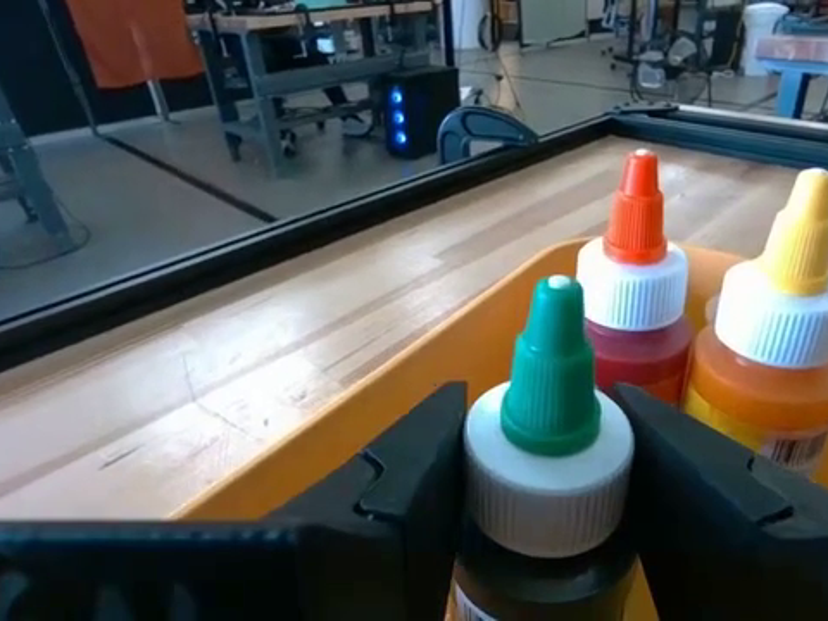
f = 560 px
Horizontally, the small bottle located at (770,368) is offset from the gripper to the right.
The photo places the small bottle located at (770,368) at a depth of 0.125 m.
